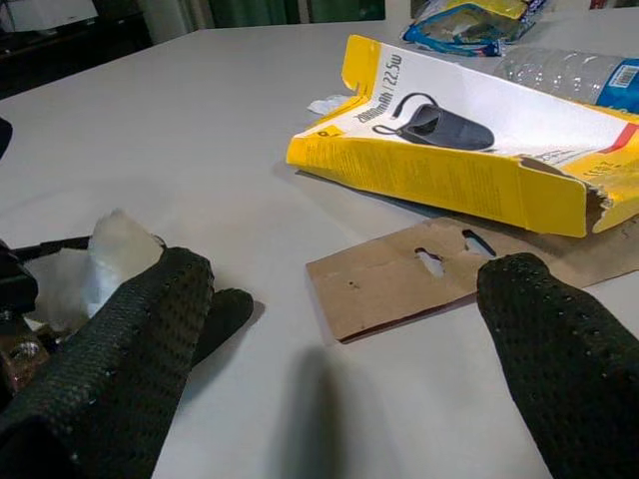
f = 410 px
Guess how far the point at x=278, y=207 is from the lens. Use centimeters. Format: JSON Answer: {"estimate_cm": 23.2}
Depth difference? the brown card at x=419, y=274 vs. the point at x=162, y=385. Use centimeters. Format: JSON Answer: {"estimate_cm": 9.6}
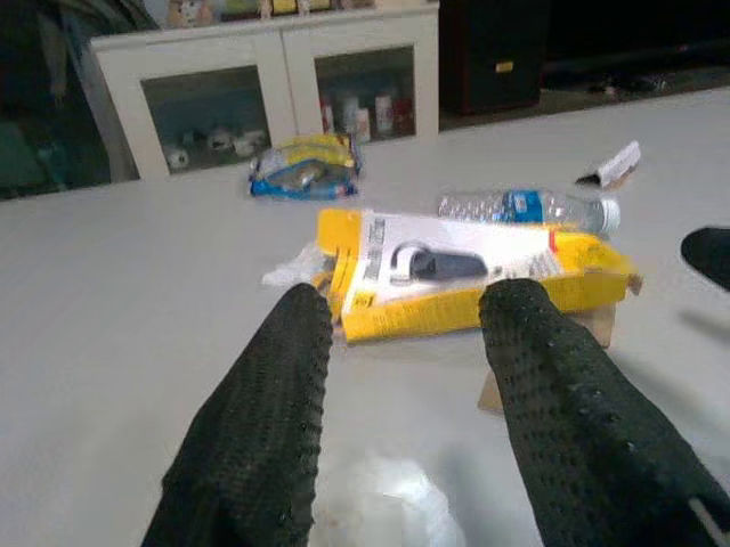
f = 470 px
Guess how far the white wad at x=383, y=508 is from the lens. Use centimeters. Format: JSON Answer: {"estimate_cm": 20.3}
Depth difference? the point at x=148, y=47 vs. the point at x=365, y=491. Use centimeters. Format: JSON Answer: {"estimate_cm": 66.9}
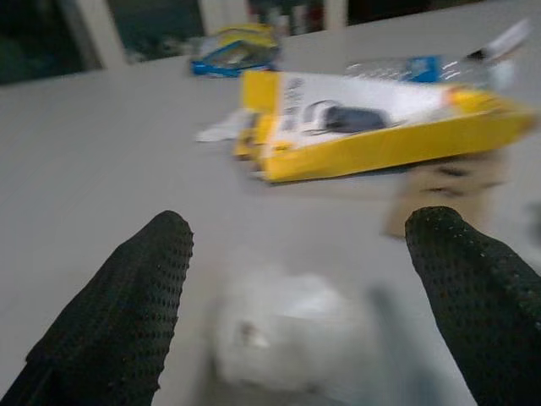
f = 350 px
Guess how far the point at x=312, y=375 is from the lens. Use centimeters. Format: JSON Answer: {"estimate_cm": 14.0}
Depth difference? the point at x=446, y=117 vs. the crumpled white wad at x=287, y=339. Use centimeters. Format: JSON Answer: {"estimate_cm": 10.9}
